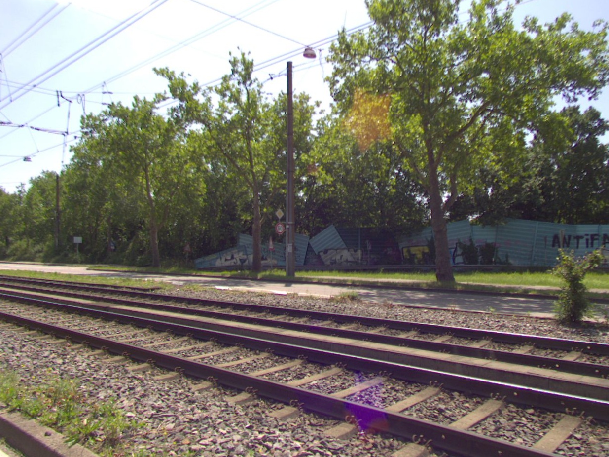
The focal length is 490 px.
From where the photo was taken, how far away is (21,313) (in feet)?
41.7

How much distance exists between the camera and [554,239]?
134 ft

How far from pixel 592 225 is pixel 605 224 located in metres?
2.61

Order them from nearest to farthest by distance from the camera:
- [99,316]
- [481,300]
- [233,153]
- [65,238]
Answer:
[99,316] → [481,300] → [233,153] → [65,238]

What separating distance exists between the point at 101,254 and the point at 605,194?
65.9m

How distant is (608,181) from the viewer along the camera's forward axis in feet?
142

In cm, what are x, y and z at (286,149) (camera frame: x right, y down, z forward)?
(-106, -447, 2901)

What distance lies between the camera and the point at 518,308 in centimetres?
1395

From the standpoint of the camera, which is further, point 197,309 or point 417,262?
point 417,262

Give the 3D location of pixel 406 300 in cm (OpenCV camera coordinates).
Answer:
(341, 235, 1639)

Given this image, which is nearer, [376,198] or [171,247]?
[376,198]

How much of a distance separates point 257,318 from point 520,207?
36.8 m

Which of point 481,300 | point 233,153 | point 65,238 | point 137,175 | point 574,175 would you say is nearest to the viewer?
point 481,300

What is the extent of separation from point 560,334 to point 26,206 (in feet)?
267

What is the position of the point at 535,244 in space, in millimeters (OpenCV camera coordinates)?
(19502, 1297, 41316)

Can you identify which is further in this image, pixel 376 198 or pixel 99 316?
pixel 376 198

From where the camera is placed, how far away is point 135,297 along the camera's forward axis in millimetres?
15724

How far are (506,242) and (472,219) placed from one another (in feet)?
11.1

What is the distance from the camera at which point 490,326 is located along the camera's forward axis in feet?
30.7

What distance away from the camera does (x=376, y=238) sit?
142 feet

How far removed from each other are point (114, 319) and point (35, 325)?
66.8 inches

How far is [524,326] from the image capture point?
30.5 feet

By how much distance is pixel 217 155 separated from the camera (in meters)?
29.9
